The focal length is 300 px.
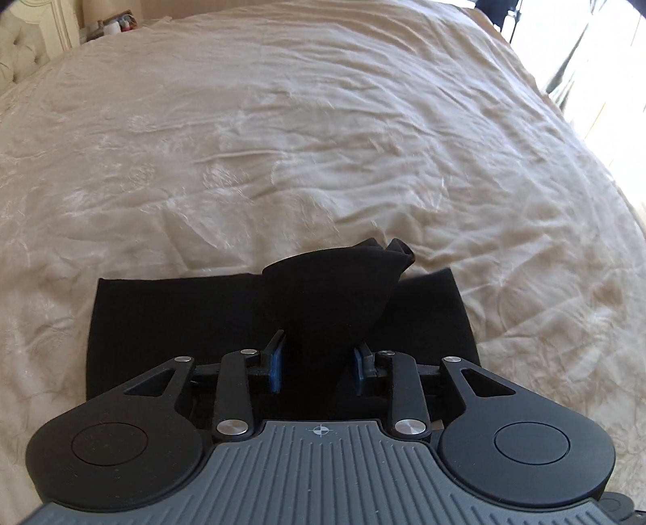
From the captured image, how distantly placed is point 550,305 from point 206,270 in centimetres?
36.6

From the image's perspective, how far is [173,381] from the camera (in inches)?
3.10

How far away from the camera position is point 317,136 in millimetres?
376

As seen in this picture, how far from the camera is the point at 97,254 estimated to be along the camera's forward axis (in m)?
0.27

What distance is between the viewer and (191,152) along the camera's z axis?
355mm

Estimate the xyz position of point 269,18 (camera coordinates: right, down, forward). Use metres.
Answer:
(-0.172, -0.849, 0.749)

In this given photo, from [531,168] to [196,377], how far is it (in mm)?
537

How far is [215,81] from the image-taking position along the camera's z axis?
1.573 feet

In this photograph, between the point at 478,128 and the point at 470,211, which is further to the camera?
the point at 478,128

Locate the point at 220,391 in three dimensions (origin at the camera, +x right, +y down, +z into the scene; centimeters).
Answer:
(-2.8, 3.5, 7.6)

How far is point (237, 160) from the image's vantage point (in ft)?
1.13

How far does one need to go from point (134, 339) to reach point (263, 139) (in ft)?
0.95

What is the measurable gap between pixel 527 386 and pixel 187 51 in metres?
0.98

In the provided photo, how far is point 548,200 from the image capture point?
0.34 m

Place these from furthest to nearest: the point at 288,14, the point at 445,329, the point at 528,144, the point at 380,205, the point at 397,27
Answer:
the point at 288,14
the point at 397,27
the point at 528,144
the point at 380,205
the point at 445,329

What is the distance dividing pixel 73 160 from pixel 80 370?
1.241 ft

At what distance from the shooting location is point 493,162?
0.38m

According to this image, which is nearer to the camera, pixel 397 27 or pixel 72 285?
pixel 72 285

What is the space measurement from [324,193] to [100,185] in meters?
0.32

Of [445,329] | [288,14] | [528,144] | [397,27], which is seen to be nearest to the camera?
[445,329]

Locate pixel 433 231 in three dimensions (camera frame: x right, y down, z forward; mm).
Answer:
(123, -40, 308)

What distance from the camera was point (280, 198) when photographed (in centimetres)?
31.5
